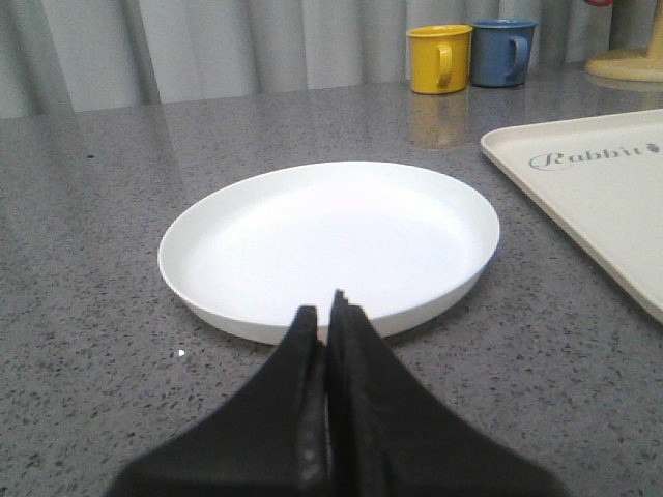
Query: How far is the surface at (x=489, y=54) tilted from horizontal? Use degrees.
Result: 87 degrees
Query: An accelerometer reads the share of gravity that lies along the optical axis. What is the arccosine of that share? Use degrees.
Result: 60 degrees
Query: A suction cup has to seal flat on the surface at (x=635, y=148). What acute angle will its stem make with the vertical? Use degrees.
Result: 1 degree
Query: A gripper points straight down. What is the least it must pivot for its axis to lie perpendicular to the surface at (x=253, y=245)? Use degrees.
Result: 1 degree
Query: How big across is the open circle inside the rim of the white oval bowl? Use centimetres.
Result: 17.9 centimeters
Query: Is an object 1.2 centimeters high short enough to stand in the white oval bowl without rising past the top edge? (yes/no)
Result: yes
